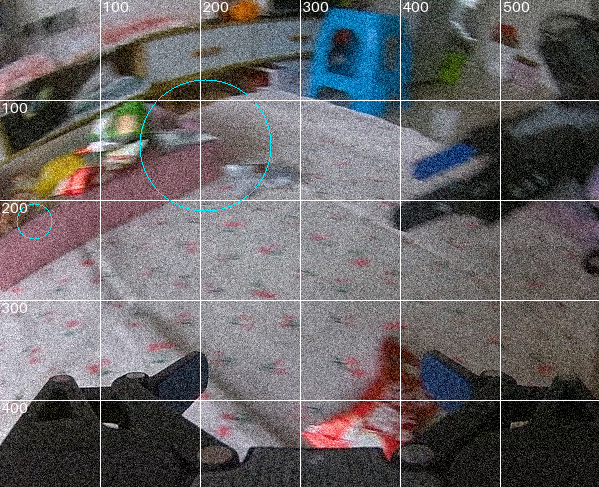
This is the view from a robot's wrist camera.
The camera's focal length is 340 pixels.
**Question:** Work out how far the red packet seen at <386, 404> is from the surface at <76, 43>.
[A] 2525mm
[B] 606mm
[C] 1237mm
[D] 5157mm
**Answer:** [C] 1237mm

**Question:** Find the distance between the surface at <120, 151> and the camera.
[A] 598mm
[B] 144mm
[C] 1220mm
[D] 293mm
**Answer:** [D] 293mm

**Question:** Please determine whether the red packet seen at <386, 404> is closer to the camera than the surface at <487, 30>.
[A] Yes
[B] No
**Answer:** [A] Yes

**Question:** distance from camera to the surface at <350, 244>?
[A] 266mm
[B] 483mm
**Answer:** [A] 266mm

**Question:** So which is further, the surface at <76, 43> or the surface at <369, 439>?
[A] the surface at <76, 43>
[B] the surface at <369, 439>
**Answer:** [A] the surface at <76, 43>

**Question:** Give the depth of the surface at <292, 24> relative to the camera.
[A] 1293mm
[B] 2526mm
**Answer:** [A] 1293mm

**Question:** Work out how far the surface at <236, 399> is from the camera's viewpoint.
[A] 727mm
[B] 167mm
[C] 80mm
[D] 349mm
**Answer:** [B] 167mm

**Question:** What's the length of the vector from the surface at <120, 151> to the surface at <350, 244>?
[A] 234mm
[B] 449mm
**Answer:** [A] 234mm

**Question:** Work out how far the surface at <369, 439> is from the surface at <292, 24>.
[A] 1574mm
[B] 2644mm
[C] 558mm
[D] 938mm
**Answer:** [A] 1574mm

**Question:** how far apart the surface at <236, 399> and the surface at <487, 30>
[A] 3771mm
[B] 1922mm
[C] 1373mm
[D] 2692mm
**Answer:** [A] 3771mm

